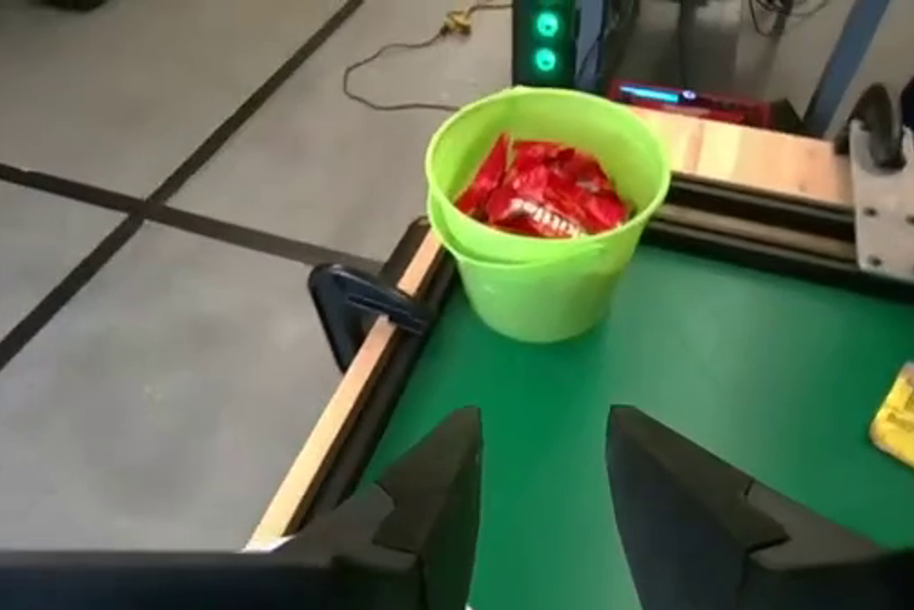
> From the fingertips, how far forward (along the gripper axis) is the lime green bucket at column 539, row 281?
Approx. 23.4 cm
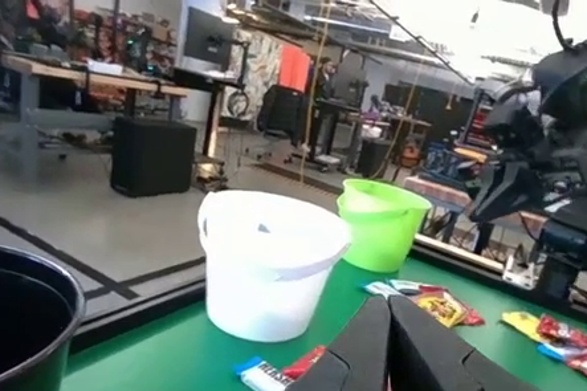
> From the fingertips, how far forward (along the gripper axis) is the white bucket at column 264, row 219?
Approx. 38.4 cm
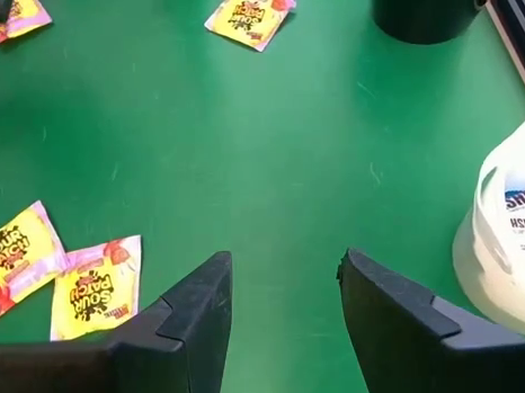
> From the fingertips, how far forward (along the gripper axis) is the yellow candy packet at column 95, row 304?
Approx. 15.8 cm
